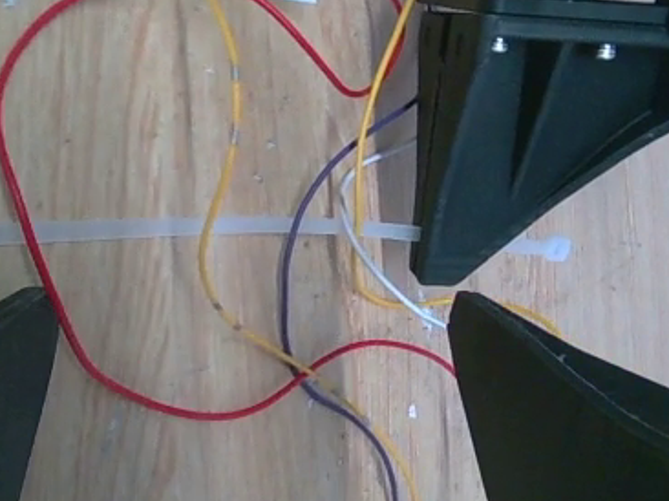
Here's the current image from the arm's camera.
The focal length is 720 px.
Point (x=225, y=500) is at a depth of 0.192 meters.
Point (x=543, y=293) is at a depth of 0.337 meters.
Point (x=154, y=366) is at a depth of 0.175 meters.
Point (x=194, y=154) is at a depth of 0.185 meters.
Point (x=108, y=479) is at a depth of 0.165 meters.
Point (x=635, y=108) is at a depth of 0.206 meters.
